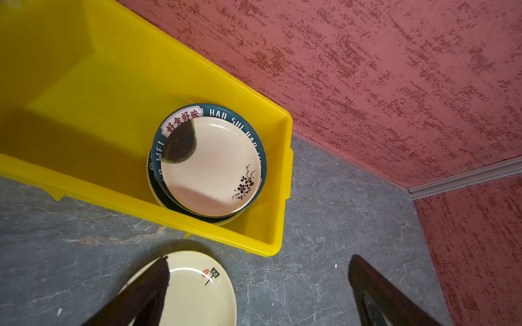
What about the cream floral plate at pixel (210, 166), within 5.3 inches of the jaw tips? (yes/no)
No.

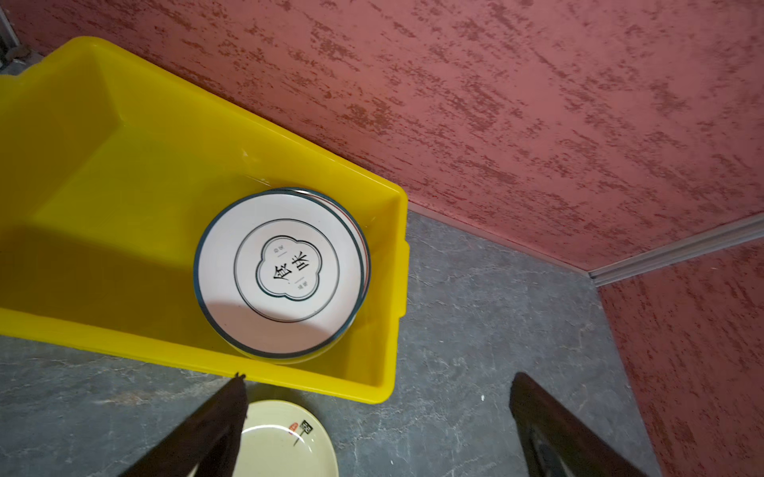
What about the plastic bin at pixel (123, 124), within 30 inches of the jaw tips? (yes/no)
Yes.

